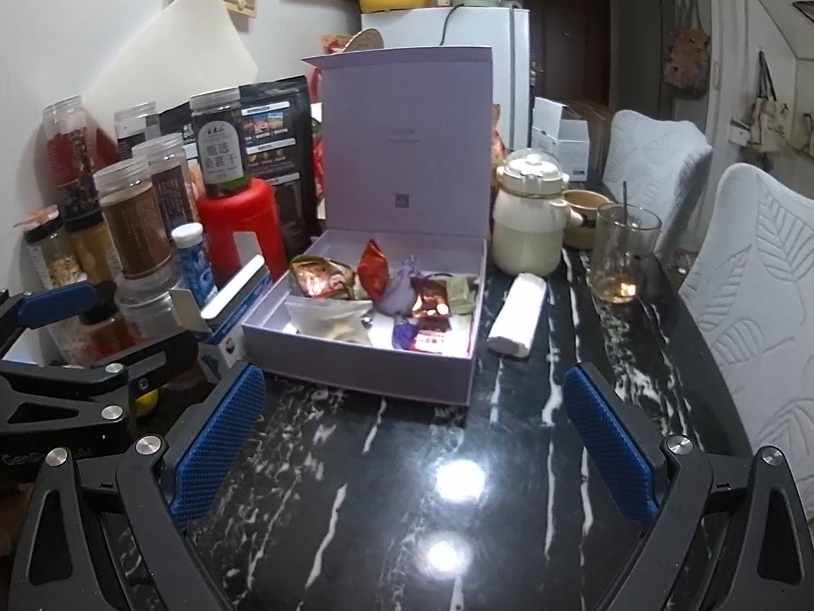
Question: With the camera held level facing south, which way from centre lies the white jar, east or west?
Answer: West

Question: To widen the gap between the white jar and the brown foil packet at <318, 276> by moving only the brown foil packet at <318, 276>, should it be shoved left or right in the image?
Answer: Left

